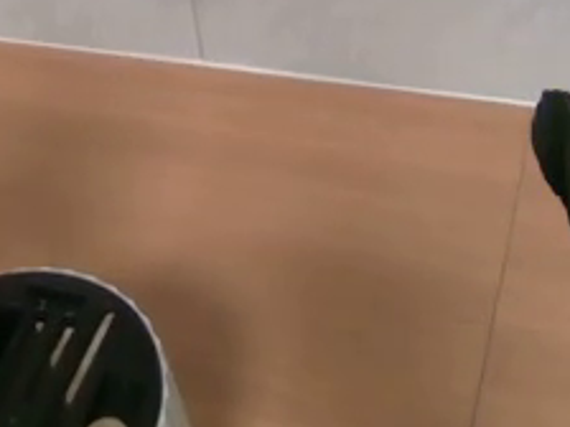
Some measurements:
Prompt: How far is pixel (x=265, y=392) from pixel (x=538, y=362) (meters)? Just the number.
Response: 0.172

Prompt: Hey, which is nearer the camera, pixel (x=538, y=362) or pixel (x=525, y=191)?
Response: pixel (x=538, y=362)

Prompt: Which object, pixel (x=522, y=306) or pixel (x=133, y=207), has more distance to the camera?
Response: pixel (x=133, y=207)

Prompt: For this image, is pixel (x=161, y=252) less than 0.9m away from the camera?
Response: Yes.

Prompt: What's the straight distance from pixel (x=522, y=306) over to pixel (x=525, y=191) (meters)? Just the number.
Response: 0.108

Prompt: I'd like to know the distance between pixel (x=161, y=252) and pixel (x=133, y=207). [meters] Just the number.
Response: 0.062

Prompt: Does pixel (x=370, y=324) lie beyond 0.32m of the camera?
Response: Yes.

Prompt: Could you estimate how far pixel (x=265, y=392) is from the camera (meters)? Just the number.
Response: 0.556

